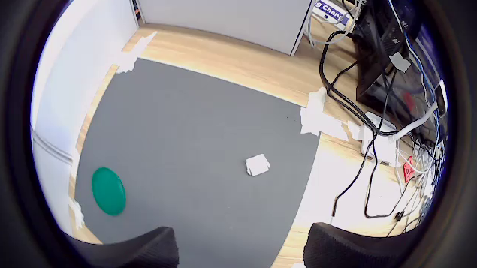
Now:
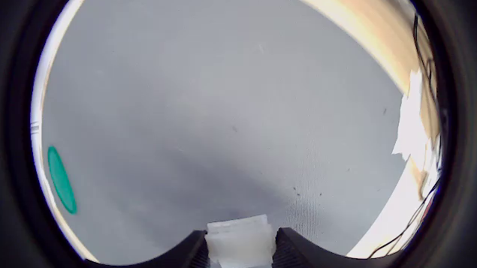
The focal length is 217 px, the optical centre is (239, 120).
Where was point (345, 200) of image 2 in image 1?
[279, 158]
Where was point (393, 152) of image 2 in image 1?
[302, 133]
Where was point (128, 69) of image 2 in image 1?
[175, 120]
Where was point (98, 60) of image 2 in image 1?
[154, 117]
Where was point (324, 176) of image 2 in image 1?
[262, 148]
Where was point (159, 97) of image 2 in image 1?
[192, 130]
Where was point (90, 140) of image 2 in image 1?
[154, 154]
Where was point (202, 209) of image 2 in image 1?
[215, 171]
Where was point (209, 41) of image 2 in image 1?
[208, 107]
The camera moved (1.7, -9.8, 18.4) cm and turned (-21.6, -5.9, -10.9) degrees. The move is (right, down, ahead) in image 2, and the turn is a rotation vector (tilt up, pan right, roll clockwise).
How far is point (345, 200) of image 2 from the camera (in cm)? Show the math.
Match in image 1: (279, 158)
Lens distortion: too large to triangulate
Depth by eye ≈ 11.2 cm
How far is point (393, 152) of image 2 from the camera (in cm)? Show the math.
Match in image 1: (302, 133)
Lens distortion: too large to triangulate
Depth by eye ≈ 10.9 cm
